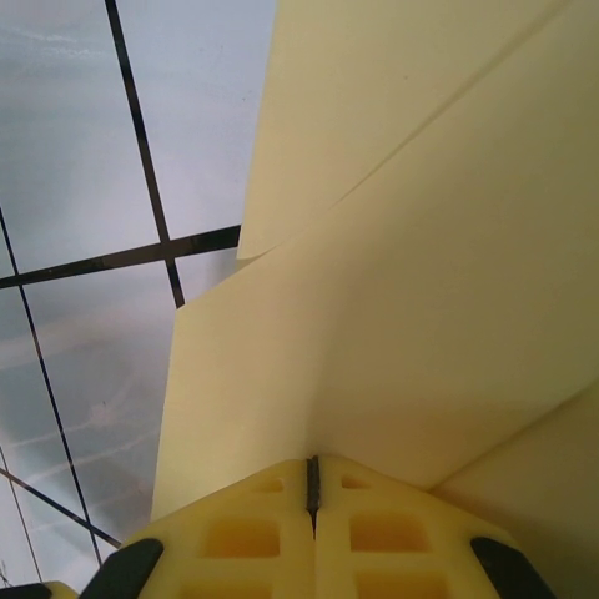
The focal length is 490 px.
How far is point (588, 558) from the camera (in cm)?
6.4
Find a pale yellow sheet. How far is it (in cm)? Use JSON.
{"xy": [522, 250], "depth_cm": 6.0}
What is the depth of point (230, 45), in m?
0.083
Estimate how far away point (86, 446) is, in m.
0.173
